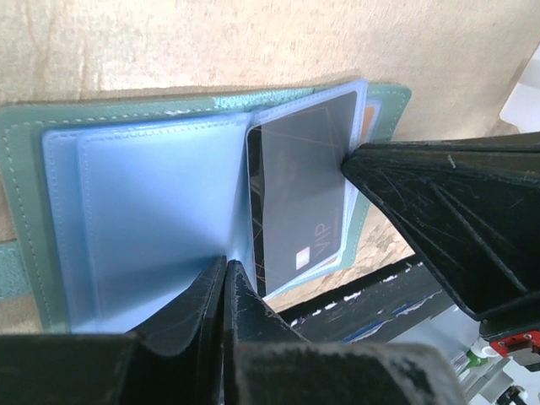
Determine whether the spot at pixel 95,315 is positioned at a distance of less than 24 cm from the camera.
Yes
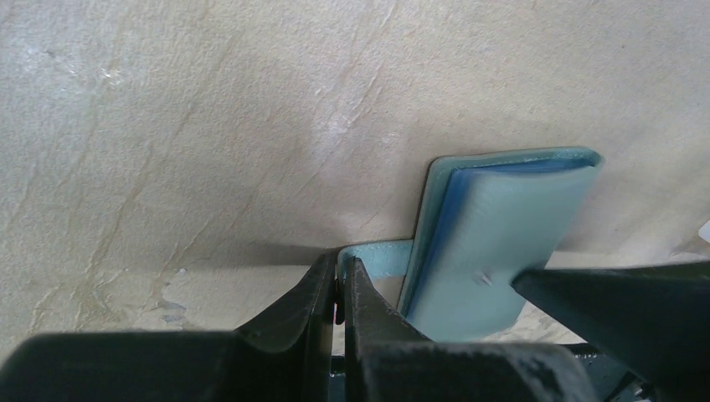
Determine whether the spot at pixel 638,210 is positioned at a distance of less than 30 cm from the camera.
Yes
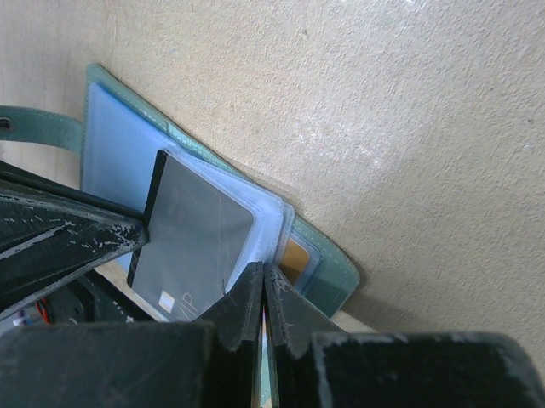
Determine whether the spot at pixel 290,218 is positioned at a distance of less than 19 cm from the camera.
Yes
